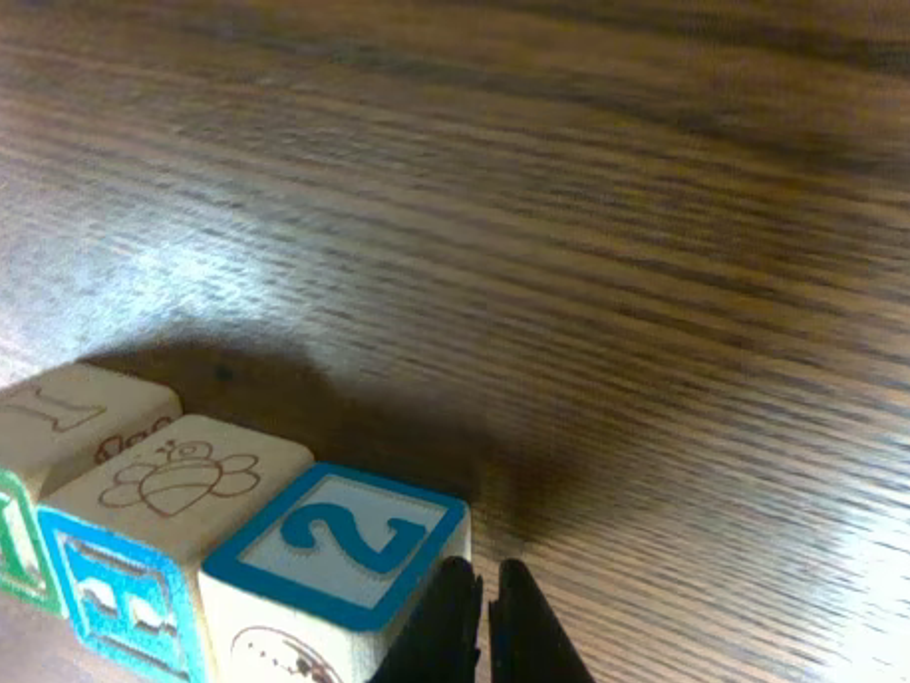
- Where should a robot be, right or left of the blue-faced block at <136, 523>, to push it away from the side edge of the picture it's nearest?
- Left.
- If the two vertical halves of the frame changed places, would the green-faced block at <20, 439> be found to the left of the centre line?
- No.
